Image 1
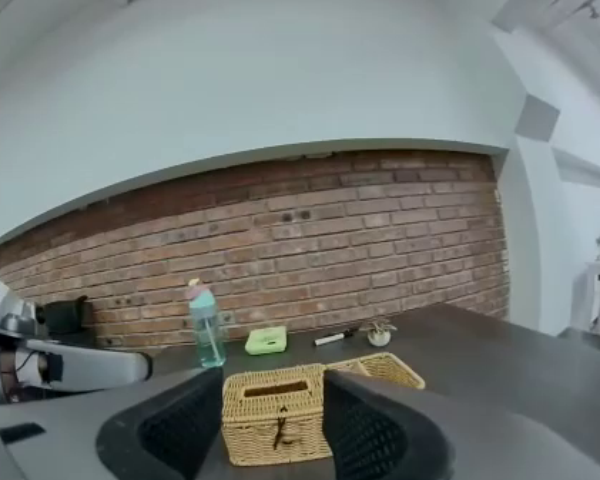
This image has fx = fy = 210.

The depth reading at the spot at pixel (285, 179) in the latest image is 83.9 centimetres.
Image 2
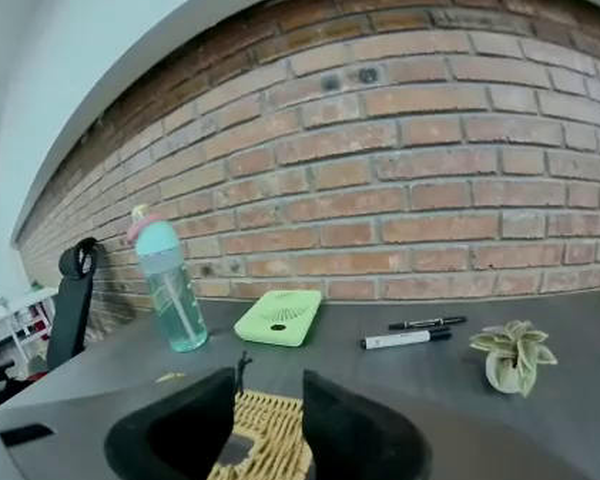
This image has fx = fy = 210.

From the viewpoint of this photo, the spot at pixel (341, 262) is 44.8 centimetres away.
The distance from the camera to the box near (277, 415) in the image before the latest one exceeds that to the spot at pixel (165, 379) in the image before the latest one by 16.3 centimetres.
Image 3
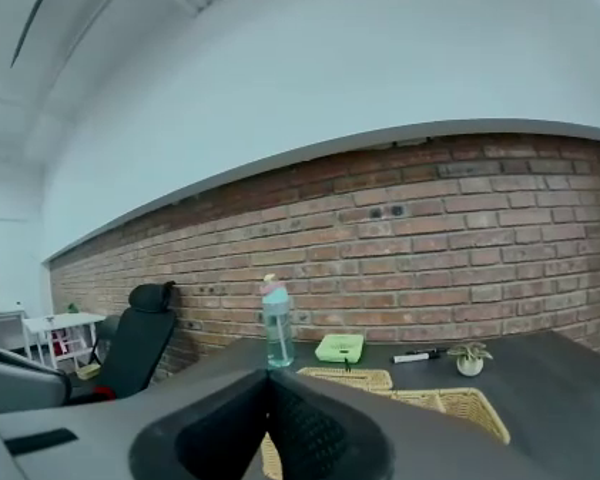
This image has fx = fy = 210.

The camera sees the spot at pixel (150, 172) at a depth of 95.1 centimetres.
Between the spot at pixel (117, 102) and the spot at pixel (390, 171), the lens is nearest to the spot at pixel (390, 171).
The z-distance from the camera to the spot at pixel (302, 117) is 69.7 centimetres.
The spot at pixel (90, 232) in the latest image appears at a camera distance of 121.6 centimetres.
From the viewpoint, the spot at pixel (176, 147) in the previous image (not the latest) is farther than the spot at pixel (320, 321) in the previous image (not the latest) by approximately 10.3 centimetres.
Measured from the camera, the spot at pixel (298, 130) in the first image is 72.0 centimetres away.
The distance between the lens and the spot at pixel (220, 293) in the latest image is 91.2 centimetres.
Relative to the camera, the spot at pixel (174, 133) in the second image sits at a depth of 49.4 centimetres.
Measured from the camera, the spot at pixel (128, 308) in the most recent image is 95.9 centimetres away.
